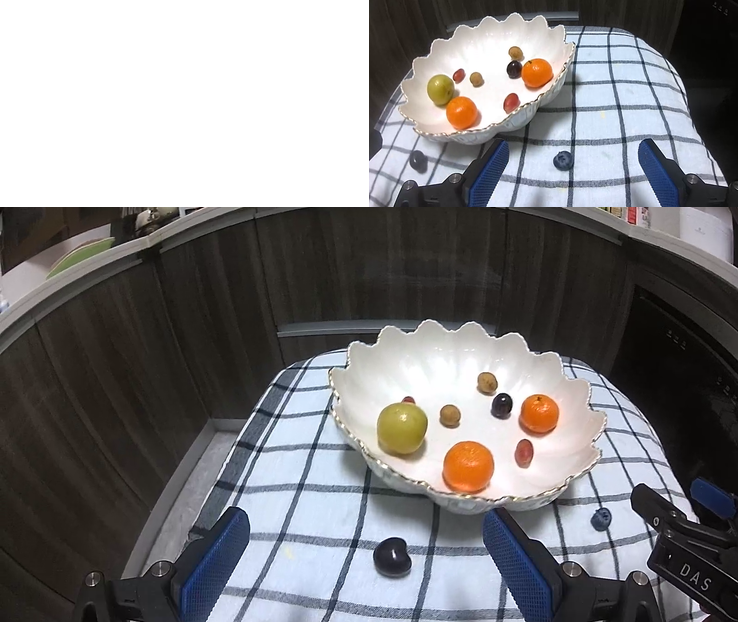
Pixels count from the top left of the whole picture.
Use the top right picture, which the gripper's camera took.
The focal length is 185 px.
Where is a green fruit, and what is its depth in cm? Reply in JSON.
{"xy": [440, 89], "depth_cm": 22.3}
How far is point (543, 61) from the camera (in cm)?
26.5
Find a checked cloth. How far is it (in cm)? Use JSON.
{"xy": [631, 91], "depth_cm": 27.3}
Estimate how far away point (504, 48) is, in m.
0.345
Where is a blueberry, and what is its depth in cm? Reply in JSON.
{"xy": [563, 161], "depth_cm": 18.6}
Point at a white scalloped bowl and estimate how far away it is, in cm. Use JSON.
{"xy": [475, 49], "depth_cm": 33.3}
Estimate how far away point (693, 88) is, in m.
0.569
